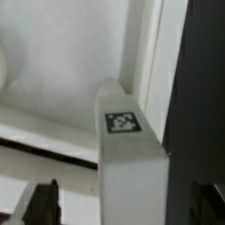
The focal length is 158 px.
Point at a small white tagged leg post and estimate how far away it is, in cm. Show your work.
Position in the image: (126, 151)
Endpoints: (99, 155), (165, 152)
Size in the image = √((165 - 99)² + (155 - 152)²) = 66 px
Physical size ≈ 3.0 cm
Distance from the camera = focal length · physical size / size in the image = 158 · 3.0 / 66 = 7.2 cm
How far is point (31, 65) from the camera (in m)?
0.146
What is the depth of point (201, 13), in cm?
16.4
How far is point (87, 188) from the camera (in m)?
0.152
